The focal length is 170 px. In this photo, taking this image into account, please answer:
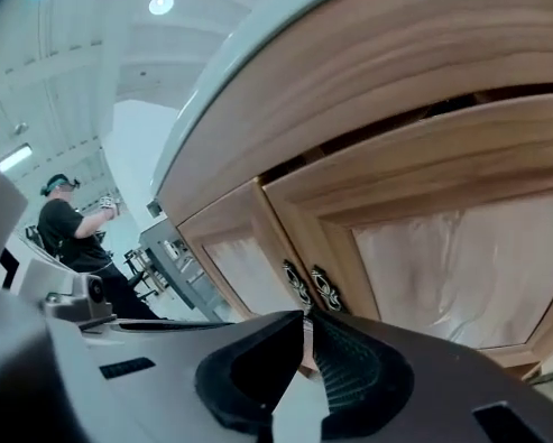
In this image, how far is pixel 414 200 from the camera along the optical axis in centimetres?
7.2

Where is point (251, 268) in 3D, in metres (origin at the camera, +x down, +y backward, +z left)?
(0.062, -0.222, 0.034)

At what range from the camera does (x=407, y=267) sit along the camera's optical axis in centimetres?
9.2

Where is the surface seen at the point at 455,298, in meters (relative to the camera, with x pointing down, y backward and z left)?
(0.058, -0.075, -0.131)

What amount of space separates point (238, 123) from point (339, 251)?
0.393 ft

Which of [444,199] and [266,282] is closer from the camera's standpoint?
[444,199]

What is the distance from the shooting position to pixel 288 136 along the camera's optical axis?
97mm

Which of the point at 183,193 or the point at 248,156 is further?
the point at 183,193

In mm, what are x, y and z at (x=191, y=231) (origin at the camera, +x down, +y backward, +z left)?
(16, -283, 148)

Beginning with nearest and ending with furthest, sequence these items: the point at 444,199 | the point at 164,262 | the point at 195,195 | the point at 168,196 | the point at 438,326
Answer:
1. the point at 444,199
2. the point at 438,326
3. the point at 195,195
4. the point at 168,196
5. the point at 164,262

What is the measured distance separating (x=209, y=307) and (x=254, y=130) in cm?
113.0

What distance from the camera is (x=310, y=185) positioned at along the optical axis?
106 mm

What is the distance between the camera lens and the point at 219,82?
102 mm

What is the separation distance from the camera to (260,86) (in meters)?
0.090

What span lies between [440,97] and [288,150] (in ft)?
0.281

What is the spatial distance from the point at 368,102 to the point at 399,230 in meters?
0.074

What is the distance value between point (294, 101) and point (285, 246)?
11.1 centimetres

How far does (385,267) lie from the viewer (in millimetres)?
103

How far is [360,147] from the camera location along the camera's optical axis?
7.6cm

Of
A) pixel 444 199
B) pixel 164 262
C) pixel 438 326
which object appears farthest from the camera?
pixel 164 262

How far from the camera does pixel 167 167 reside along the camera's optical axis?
0.698ft

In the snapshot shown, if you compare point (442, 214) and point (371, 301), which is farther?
point (371, 301)
